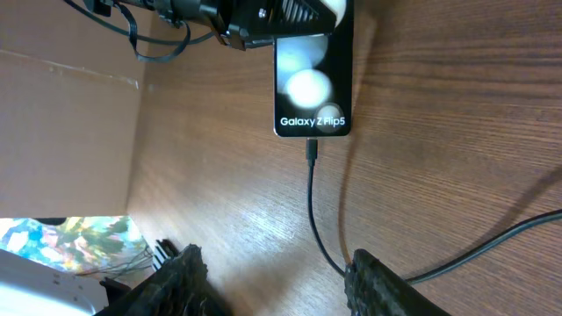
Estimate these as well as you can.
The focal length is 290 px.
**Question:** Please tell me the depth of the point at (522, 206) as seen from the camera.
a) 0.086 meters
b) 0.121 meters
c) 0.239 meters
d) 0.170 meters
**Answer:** d)

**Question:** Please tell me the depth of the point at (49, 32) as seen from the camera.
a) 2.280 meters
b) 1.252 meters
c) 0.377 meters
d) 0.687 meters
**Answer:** d)

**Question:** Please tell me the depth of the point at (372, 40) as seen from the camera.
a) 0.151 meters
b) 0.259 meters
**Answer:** b)

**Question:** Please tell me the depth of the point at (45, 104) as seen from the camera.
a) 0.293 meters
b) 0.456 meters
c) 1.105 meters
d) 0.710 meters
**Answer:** d)

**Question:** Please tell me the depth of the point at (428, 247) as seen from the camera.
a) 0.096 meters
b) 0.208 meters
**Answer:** b)

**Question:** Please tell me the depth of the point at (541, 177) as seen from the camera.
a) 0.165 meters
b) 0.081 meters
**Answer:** a)

